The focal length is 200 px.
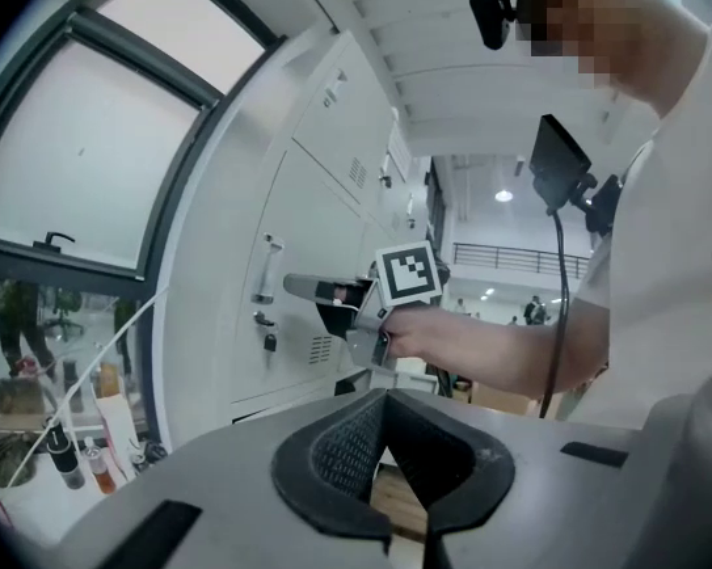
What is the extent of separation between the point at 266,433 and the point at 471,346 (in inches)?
8.68

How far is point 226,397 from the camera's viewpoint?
25.5 centimetres

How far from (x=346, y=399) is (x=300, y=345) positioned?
0.33 meters

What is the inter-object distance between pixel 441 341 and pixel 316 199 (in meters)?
0.34

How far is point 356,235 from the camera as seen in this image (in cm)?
52.0

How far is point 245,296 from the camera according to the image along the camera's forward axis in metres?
0.28

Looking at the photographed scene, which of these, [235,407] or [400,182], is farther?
[400,182]

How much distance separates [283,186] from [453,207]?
6611 mm

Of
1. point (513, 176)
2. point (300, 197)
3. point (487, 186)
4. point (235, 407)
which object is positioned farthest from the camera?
point (487, 186)

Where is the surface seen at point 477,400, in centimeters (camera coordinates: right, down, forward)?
(82.8, 80.9, 109.3)

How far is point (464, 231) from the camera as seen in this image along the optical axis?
5.81 m

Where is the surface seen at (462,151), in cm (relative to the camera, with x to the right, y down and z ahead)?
(92.6, -123.1, 146.6)

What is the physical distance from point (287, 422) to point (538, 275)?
23.345 ft

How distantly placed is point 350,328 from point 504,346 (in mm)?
195

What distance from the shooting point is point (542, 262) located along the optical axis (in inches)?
179.09

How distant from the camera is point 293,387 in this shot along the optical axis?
0.38 metres

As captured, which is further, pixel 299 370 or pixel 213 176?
pixel 299 370

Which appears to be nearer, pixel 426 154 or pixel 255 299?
pixel 255 299

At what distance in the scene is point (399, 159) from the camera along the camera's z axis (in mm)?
698

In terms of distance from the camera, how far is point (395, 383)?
0.70 meters

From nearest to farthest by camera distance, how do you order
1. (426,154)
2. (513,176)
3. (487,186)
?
(426,154)
(513,176)
(487,186)

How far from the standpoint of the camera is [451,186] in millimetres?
4719

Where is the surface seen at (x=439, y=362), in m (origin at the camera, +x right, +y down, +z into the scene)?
(0.101, 0.096, 0.218)
